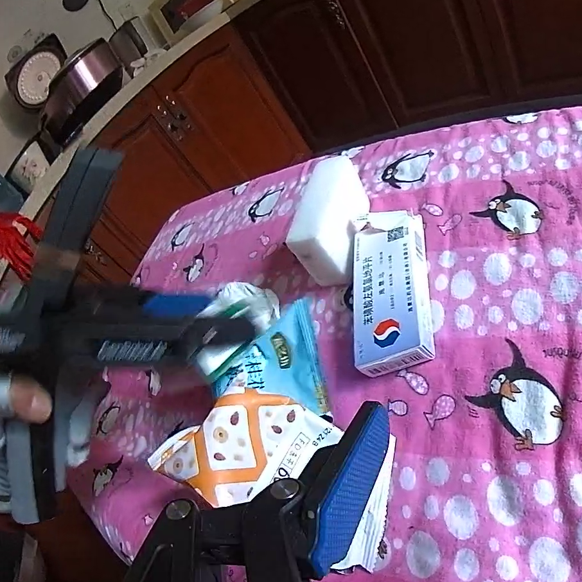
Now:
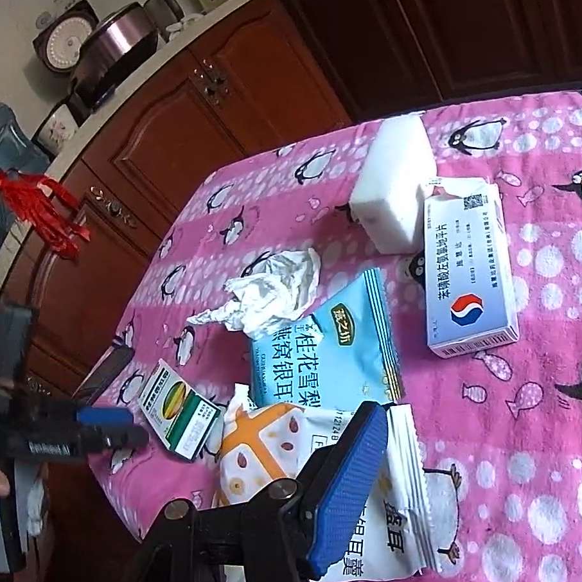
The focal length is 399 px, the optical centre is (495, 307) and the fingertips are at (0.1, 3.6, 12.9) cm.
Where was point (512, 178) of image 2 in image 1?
[434, 209]
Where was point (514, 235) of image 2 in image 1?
[433, 262]
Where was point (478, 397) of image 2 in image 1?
[400, 410]
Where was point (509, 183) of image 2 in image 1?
[431, 213]
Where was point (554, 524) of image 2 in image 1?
[467, 521]
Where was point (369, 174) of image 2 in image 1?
[301, 215]
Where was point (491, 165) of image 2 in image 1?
[417, 197]
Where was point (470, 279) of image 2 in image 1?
[390, 306]
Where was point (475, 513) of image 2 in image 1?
[400, 513]
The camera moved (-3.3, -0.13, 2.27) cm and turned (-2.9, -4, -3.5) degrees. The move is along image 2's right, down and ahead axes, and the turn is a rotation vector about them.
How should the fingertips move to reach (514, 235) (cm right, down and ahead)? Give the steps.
Match in image 1: (433, 262)
Lens distortion: small
With the camera's turn undone = (433, 262) rotated by (2.9, 4, 3.5) degrees = (464, 239)
Shift in x = 464 - 514 = -50 px
Pixels from centre = 464 - 495 = -31 px
Depth = (focal length * move right - pixels from centre * move ahead) / shift = (399 * (-3.3) - (-31) * 2.27) / (-50) = (-1316.7 - (-70.37)) / (-50) = -1246.33 / (-50) = 24.9 cm
Right of the camera = (x - centre x) * depth / focal length = (514 - 495) * 24.9 / 399 = 1.2 cm
Down from the camera = (y - centre y) * depth / focal length = (235 - 307) * 24.9 / 399 = -4.5 cm
Offset = (right, down, depth) - fingertips = (1.2, -4.5, 24.9) - (0.1, 3.6, 12.9) = (1.1, -8.1, 12.0) cm
Would closing now pinch that exact spot? no
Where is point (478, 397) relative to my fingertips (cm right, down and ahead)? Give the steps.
Match in image 1: (400, 410)
Lens distortion: too large to triangulate
Estimated depth: about 19.9 cm
Right of the camera = (x - centre x) * depth / focal length = (478 - 495) * 19.9 / 399 = -0.8 cm
Down from the camera = (y - centre y) * depth / focal length = (397 - 307) * 19.9 / 399 = 4.5 cm
Offset = (right, down, depth) - fingertips = (-0.8, 4.5, 19.9) - (0.1, 3.6, 12.9) = (-0.9, 0.9, 7.0) cm
Would closing now pinch that exact spot? no
